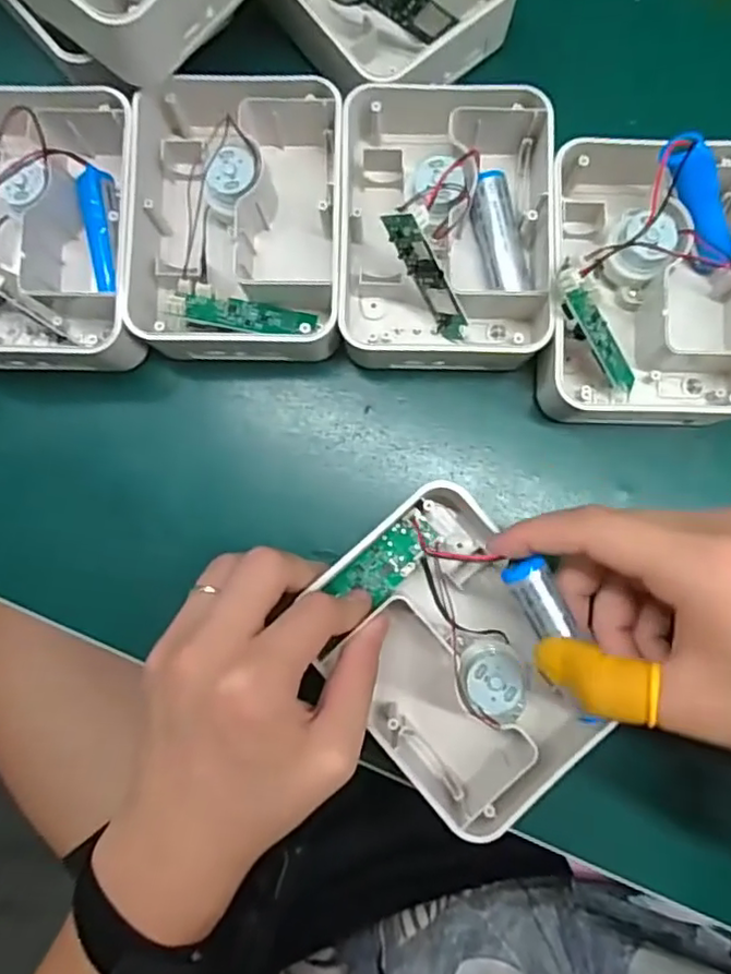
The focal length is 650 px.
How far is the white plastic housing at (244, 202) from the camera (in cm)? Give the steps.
Opposite edges: (231, 77), (231, 362)
Real size ≈ 14.0 cm
Size in the image = 362 - 77 = 285 px
Distance from the camera = focal length · real size / size in the image = 650 · 14.0 / 285 = 31.9 cm
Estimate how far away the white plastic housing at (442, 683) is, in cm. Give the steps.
Opposite edges: (369, 532), (531, 807)
Real size ≈ 14.5 cm
Size in the image = √((531 - 369)² + (807 - 532)²) = 319 px
Distance from the camera = focal length · real size / size in the image = 650 · 14.5 / 319 = 29.5 cm
